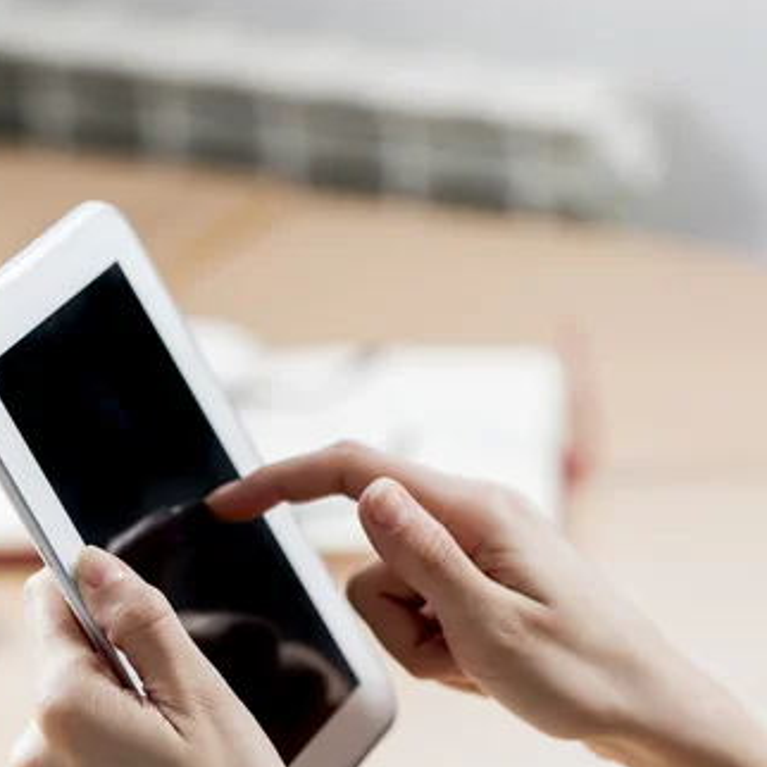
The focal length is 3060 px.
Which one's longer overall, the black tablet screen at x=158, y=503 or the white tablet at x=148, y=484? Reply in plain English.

The white tablet is bigger.

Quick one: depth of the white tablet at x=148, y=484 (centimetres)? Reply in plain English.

105.9 centimetres.

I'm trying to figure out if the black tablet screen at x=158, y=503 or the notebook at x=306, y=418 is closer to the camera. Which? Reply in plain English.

I'd say the black tablet screen.

